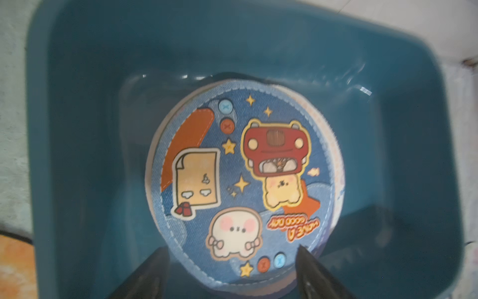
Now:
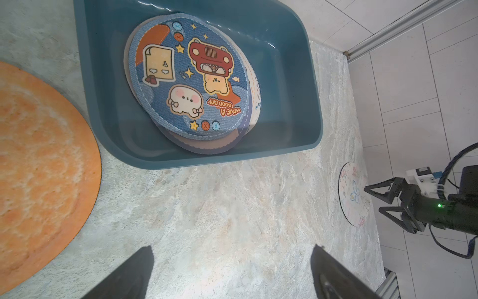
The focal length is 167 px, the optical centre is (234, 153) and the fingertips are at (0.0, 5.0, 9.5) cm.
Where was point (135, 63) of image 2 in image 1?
[161, 187]
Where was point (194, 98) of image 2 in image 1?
[248, 224]
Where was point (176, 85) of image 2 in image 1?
[222, 212]
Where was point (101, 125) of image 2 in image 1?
out of view
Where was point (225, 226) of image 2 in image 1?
out of view
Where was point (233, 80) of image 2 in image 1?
[309, 176]
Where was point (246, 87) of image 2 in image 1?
[329, 181]
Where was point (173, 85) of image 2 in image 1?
[217, 212]
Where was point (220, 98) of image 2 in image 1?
[288, 212]
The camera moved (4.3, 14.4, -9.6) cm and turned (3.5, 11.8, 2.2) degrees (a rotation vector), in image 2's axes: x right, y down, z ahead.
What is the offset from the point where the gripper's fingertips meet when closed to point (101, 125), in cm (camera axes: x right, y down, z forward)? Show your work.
Match in image 1: out of view, so can't triangulate
Estimated depth ≈ 14.2 cm
Right of the camera ≈ -11.3 cm
Down from the camera ≈ -2.2 cm
Offset = (right, down, depth) − fingertips = (-11.3, -2.2, 14.2) − (0.0, 5.0, 9.5) = (-11.3, -7.2, 4.7) cm
Between the fingers? no
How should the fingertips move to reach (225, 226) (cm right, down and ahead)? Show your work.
Match in image 1: out of view, so can't triangulate
Estimated depth ≈ 26.6 cm
Right of the camera ≈ -1.4 cm
Down from the camera ≈ 10.8 cm
Offset = (right, down, depth) − fingertips = (-1.4, 10.8, 26.6) − (0.0, 5.0, 9.5) = (-1.4, 5.8, 17.1) cm
Between the fingers? no
